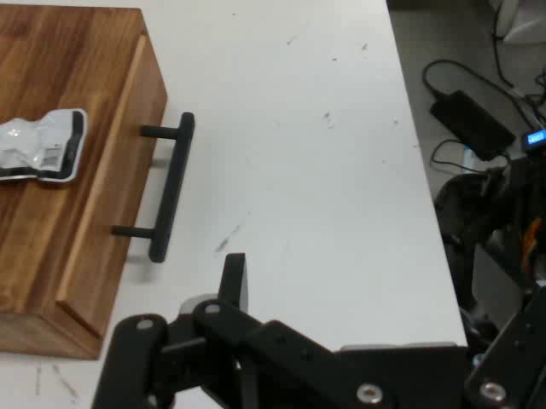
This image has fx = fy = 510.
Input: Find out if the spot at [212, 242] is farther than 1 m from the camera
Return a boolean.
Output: False
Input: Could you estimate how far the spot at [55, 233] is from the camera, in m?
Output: 0.431 m
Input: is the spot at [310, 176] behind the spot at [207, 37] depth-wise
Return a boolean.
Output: False
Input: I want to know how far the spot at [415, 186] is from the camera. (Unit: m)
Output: 0.602 m
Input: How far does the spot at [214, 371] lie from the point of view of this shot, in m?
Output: 0.134 m
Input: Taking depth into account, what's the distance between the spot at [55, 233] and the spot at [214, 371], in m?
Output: 0.342 m
